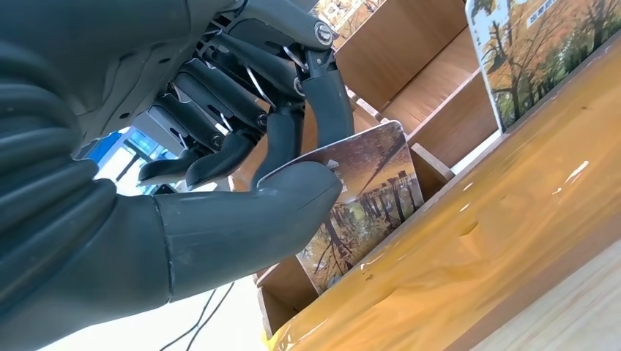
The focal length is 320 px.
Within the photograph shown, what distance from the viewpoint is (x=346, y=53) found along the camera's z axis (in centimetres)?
22.0

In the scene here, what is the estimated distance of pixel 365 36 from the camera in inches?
8.62

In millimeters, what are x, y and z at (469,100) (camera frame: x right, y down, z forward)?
(73, -36, 146)

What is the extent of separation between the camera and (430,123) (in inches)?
5.74

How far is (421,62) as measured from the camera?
0.231 meters

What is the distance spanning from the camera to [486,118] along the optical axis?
0.494 feet

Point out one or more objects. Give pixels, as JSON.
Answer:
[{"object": "room key", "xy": [363, 197]}]

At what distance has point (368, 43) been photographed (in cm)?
22.1

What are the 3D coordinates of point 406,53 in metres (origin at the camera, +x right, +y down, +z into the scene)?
(0.067, -0.090, 0.227)

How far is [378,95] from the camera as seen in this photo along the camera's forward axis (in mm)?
233

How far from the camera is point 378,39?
22.1cm
